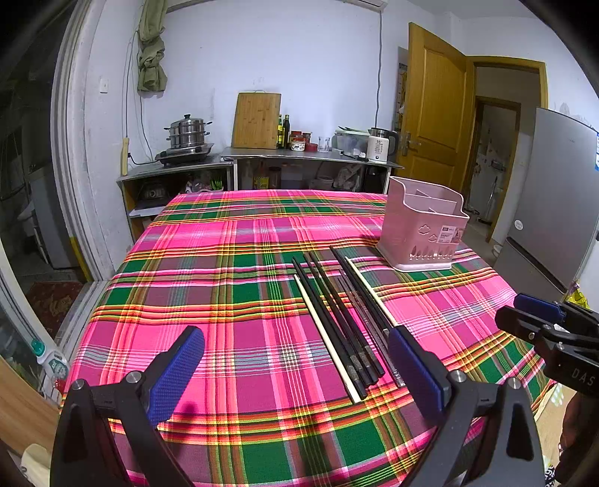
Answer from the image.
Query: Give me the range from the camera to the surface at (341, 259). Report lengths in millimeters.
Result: 378 mm.
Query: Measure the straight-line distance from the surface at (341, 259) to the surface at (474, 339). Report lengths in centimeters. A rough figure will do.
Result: 25 cm.
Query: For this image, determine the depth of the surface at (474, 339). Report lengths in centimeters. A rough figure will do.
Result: 24 cm.
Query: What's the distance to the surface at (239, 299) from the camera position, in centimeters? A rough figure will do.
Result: 29 cm.
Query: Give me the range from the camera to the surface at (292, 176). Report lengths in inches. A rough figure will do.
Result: 64 in.
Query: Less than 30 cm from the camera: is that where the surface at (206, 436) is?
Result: Yes.
